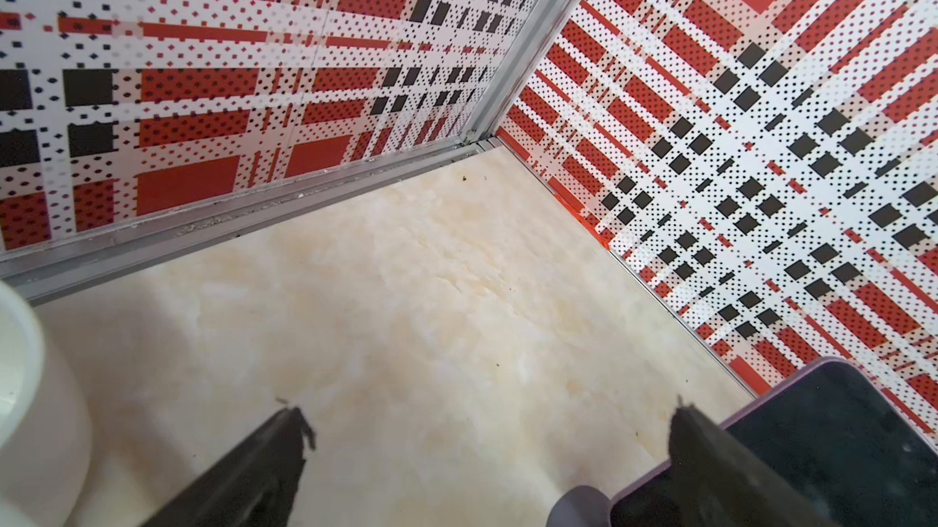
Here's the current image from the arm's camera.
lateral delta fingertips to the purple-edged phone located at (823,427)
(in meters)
Right: 0.165 meters

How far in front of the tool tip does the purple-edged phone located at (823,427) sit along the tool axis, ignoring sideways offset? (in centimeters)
6.0 centimeters

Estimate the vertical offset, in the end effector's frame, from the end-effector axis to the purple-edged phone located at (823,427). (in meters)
Down: 0.084 meters

